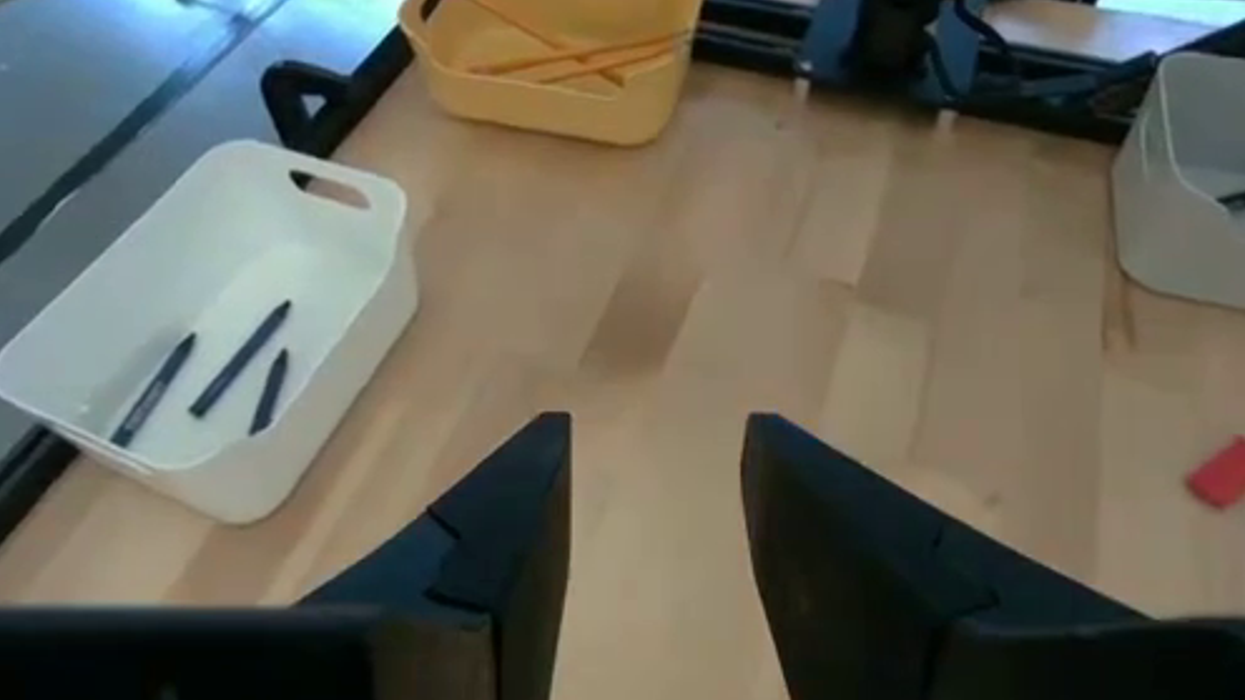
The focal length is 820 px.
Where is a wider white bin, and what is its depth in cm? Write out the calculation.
Position in the image: (202, 347)
Opposite edges: (115, 464), (325, 161)
Apparent size = √((325 - 115)² + (464 - 161)²) = 369 px
Actual size ≈ 20.1 cm
Depth = focal length × actual size / apparent size = 820 × 20.1 / 369 = 44.7 cm
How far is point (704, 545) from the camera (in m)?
0.409
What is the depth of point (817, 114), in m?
0.606
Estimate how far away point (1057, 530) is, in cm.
40.5
